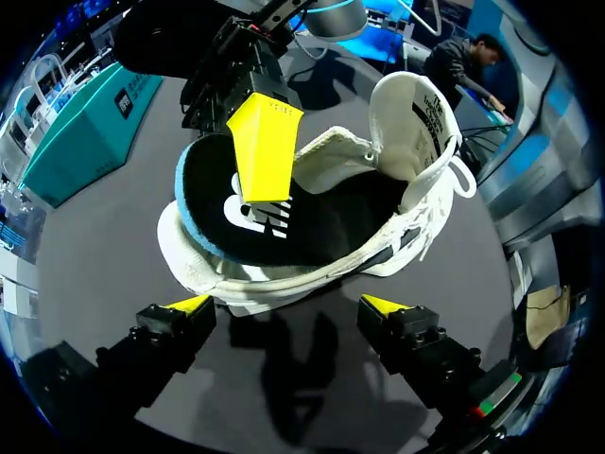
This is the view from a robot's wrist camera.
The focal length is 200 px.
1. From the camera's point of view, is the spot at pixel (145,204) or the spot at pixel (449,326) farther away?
Farther: the spot at pixel (145,204)
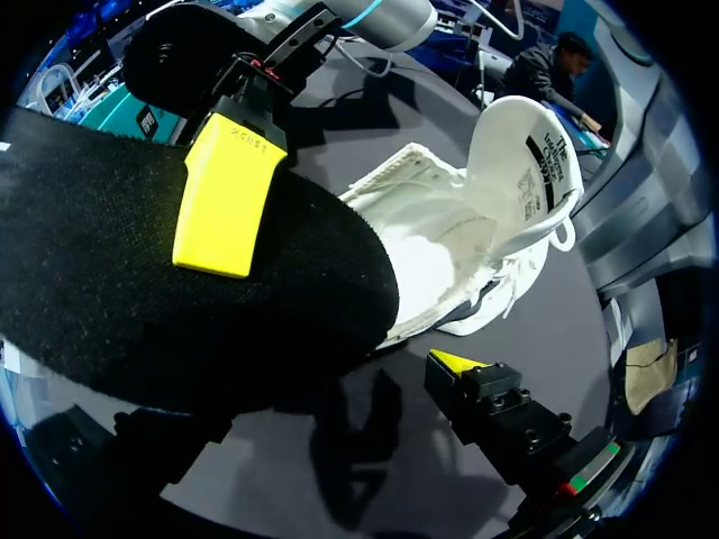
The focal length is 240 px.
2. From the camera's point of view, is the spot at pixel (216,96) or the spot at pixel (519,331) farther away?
Farther: the spot at pixel (519,331)
